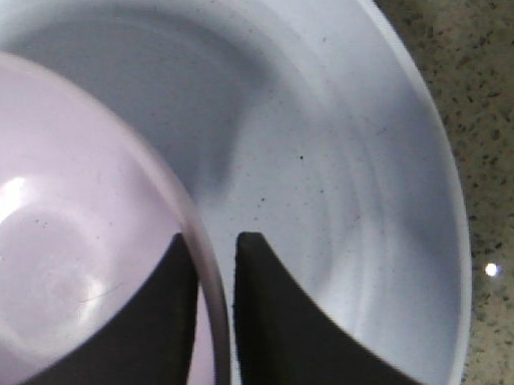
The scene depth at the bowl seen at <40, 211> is 0.153 m.
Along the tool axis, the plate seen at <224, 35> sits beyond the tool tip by 0.046 m.
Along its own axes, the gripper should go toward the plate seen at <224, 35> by 0.002 m to the right and 0.049 m up.
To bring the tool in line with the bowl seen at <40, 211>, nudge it left.
